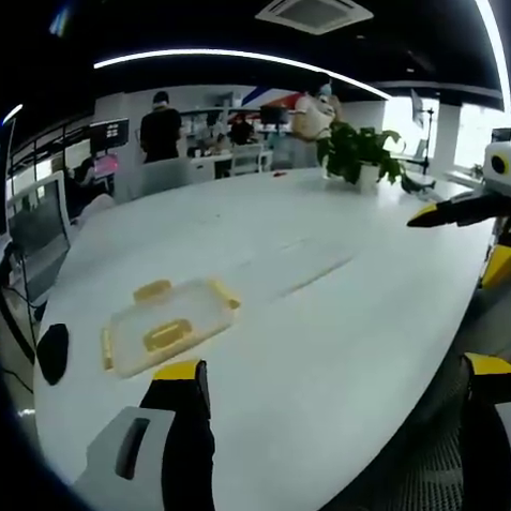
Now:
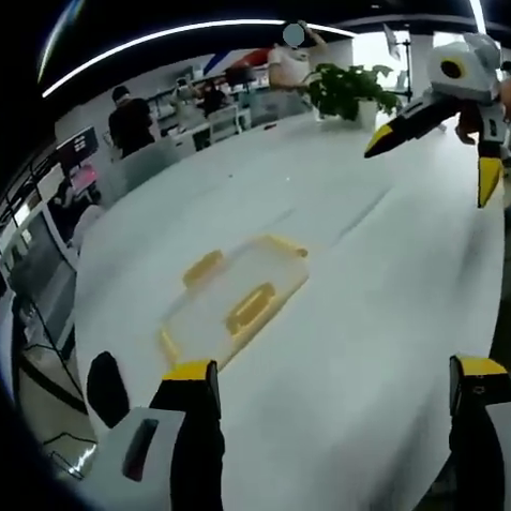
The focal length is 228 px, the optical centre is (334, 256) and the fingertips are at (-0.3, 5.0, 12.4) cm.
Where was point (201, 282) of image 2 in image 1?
[146, 302]
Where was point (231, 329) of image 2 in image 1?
[148, 347]
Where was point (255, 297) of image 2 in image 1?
[171, 328]
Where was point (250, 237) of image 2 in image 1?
[200, 277]
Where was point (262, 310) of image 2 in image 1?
[177, 340]
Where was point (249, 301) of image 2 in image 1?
[165, 329]
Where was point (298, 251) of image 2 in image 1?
[230, 301]
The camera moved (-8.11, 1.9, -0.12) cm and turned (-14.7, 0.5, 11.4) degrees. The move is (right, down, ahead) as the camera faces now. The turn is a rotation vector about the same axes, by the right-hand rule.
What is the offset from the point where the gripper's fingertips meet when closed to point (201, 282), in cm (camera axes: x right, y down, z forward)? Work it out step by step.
Match in image 1: (146, 302)
Lens distortion: too large to triangulate
Depth by eye ≈ 24.1 cm
Right of the camera ≈ -16.1 cm
Down from the camera ≈ 3.1 cm
From the fingertips = (right, down, depth) - fingertips = (-16.1, 3.1, 24.1) - (-0.3, 5.0, 12.4) = (-15.8, -1.9, 11.7) cm
Between the fingers? no
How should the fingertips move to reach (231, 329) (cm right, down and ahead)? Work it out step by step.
Match in image 1: (148, 347)
Lens distortion: too large to triangulate
Depth by eye ≈ 17.9 cm
Right of the camera ≈ -9.0 cm
Down from the camera ≈ 6.4 cm
From the fingertips = (right, down, depth) - fingertips = (-9.0, 6.4, 17.9) - (-0.3, 5.0, 12.4) = (-8.7, 1.4, 5.5) cm
Between the fingers? no
